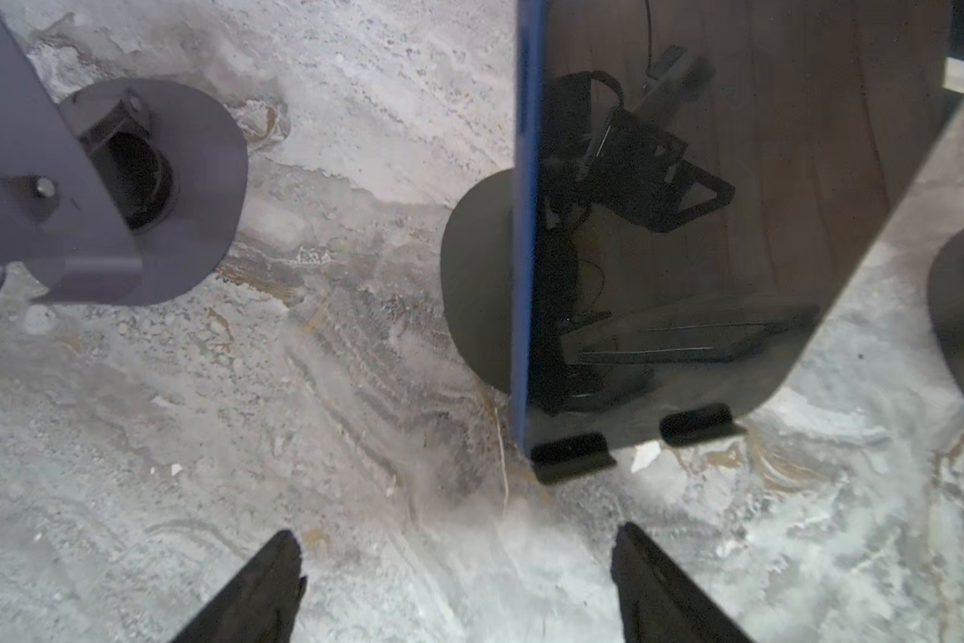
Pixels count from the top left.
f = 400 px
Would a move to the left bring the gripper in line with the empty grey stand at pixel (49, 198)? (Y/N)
Y
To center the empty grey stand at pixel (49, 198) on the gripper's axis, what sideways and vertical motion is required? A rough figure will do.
It's 10 cm left and 7 cm up in the gripper's frame.
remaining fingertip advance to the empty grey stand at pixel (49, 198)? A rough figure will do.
Something like 5 cm.
